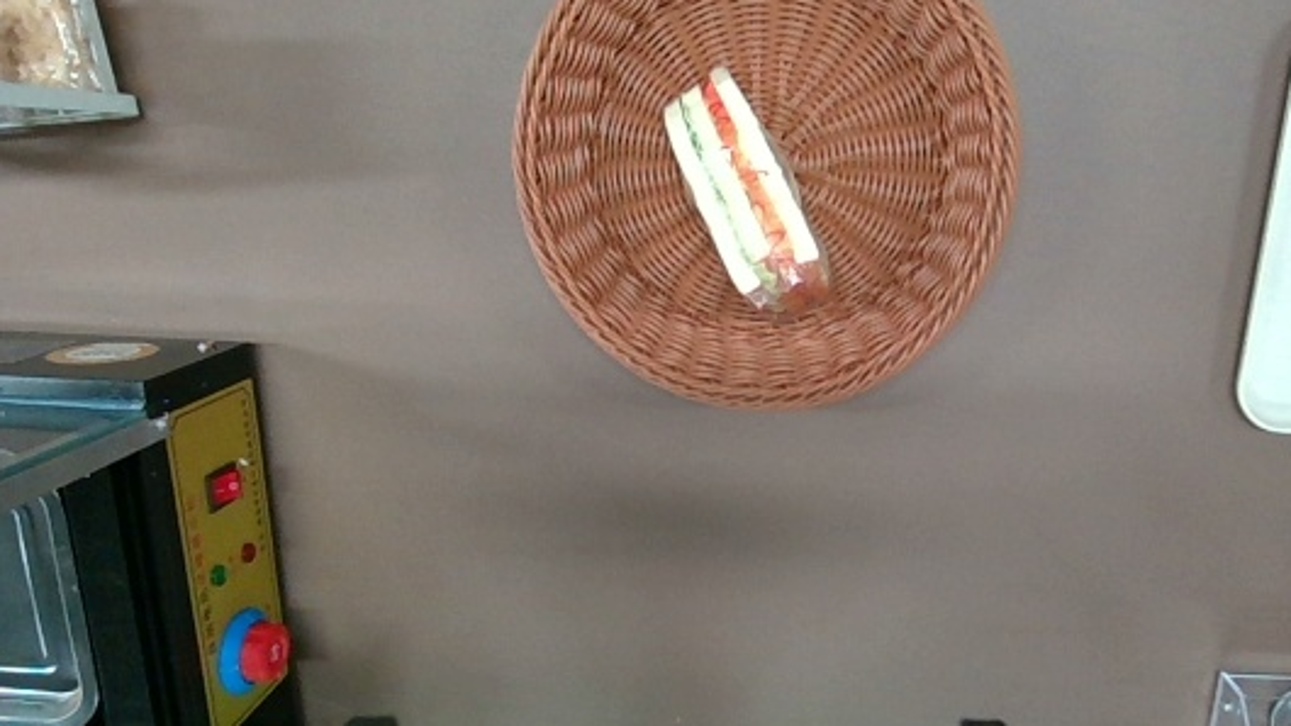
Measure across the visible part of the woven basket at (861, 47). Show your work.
Physical span ≈ 29.1 cm
Edges: (515, 147), (1016, 147)
Apparent span = 1016 - 515 = 501 px
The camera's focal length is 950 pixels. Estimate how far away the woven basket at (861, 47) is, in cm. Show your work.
Depth = focal length * physical span / apparent span = 950 * 29.1 / 501 = 55.2 cm
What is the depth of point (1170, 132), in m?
0.584
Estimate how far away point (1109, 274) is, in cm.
61.1
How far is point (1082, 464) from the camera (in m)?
0.651
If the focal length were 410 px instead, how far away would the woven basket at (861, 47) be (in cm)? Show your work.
Depth = focal length * physical span / apparent span = 410 * 29.1 / 501 = 23.8 cm
